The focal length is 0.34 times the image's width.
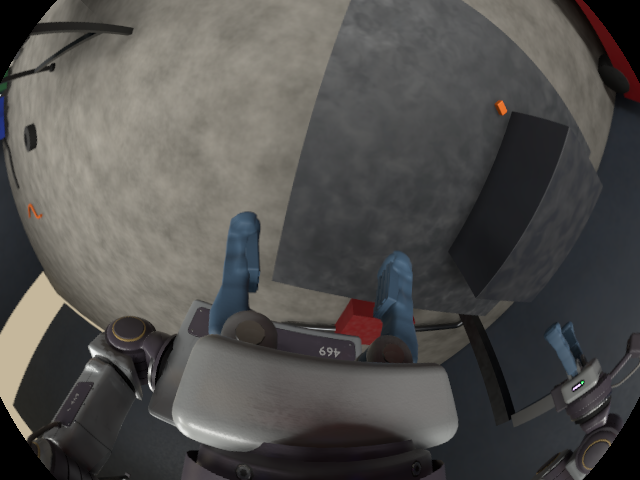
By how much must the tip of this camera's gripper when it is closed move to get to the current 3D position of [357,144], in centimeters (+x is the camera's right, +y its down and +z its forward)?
(6.4, -17.2, 22.7)

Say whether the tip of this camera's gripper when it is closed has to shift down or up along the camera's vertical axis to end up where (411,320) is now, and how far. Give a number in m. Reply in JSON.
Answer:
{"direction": "down", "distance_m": 0.032}

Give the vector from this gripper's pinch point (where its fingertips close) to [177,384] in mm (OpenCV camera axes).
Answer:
(-187, 183, 67)

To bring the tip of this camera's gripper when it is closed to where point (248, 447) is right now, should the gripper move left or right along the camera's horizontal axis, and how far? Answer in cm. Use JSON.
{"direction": "left", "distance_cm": 1.6}

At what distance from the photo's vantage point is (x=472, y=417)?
165.6 centimetres

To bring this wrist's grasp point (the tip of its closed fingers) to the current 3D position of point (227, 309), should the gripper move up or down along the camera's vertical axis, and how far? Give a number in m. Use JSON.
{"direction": "down", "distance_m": 0.020}

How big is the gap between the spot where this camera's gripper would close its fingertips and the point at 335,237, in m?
0.344

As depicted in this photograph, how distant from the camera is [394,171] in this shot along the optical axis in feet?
1.229

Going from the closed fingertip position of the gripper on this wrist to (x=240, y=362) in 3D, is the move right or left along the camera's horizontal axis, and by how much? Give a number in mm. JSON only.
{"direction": "left", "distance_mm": 19}

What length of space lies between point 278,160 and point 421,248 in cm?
90.7

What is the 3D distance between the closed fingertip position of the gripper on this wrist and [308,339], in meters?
0.245

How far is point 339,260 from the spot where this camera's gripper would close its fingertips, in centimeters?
38.4

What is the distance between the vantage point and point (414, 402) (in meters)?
0.039

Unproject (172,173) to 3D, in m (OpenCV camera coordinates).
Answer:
(-0.968, -0.436, 1.131)

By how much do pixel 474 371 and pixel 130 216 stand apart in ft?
14.288

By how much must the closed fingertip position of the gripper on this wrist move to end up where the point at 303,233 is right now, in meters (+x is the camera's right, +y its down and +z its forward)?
(-0.038, -0.018, 0.339)

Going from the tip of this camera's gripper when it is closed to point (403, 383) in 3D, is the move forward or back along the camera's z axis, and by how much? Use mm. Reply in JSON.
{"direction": "back", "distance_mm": 80}

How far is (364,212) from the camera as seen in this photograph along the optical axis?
428mm

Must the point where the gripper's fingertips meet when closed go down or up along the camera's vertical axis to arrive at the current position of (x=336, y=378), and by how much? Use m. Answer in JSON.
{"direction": "down", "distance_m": 0.028}

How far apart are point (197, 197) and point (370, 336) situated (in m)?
1.788
